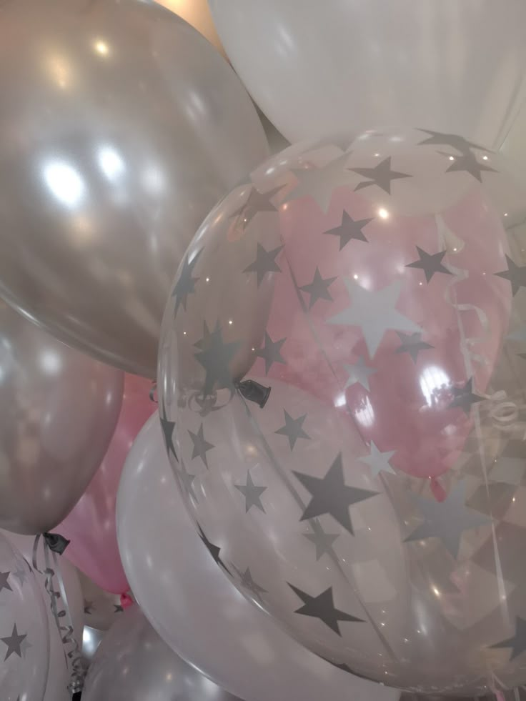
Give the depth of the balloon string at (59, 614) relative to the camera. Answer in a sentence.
The camera's distance to the balloon string at (59, 614) comes out to 90 cm.

